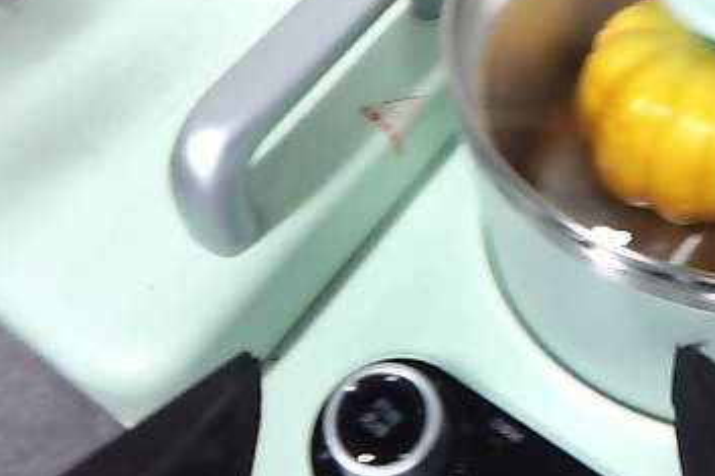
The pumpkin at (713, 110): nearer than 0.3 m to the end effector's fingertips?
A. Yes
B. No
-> A
